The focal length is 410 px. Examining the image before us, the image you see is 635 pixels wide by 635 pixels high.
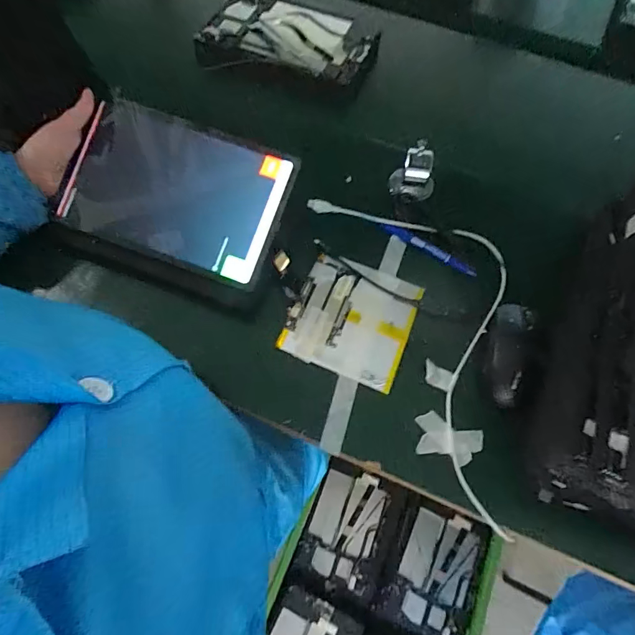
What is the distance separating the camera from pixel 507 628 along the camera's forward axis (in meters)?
0.953

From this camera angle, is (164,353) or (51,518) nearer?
(51,518)

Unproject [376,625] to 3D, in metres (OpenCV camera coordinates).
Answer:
(0.111, 0.583, 0.769)

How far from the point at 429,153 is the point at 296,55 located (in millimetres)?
275

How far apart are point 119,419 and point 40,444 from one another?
42 millimetres

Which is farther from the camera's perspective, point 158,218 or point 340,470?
point 340,470

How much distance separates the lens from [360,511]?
860mm

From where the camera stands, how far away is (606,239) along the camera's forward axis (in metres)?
0.442

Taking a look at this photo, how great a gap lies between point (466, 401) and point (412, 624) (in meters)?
0.597

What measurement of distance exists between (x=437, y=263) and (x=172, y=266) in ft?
0.966

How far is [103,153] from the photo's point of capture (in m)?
0.444

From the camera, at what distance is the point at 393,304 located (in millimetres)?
445

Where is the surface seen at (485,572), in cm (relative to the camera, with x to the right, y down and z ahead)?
(32.7, 49.7, 79.3)

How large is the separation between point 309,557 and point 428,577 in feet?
0.767

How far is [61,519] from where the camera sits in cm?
17.6

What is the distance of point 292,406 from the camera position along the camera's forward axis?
402mm

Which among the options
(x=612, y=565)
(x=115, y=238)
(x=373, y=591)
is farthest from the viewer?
(x=373, y=591)

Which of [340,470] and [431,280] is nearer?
[431,280]

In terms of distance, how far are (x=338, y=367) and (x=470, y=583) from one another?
65.0cm

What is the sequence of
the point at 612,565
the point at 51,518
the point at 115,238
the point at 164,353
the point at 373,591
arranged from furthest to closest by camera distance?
the point at 373,591 > the point at 115,238 > the point at 612,565 > the point at 164,353 > the point at 51,518

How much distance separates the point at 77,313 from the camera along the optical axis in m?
0.307

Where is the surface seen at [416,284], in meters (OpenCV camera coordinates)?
(0.110, -0.037, 0.456)

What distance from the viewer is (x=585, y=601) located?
0.610 meters
